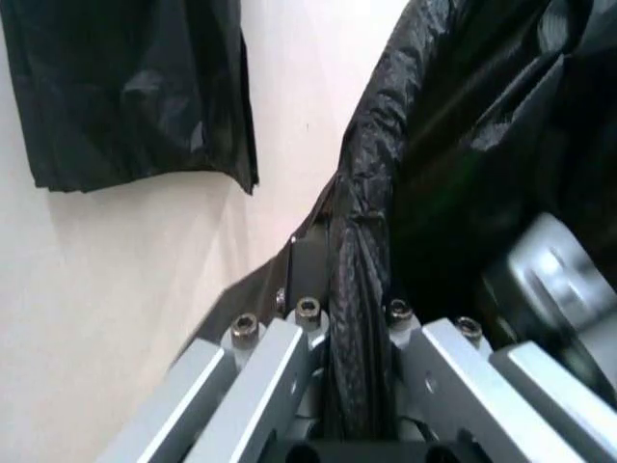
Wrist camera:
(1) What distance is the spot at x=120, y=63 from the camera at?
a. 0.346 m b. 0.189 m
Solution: a
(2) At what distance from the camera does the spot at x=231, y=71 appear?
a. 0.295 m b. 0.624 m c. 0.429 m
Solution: a
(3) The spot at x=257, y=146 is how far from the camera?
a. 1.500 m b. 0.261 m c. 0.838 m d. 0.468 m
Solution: d
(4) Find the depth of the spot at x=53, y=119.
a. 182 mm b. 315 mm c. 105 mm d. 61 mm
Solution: b
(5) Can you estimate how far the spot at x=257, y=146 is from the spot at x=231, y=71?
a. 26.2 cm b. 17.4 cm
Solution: b
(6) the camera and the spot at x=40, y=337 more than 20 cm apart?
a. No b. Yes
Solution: b
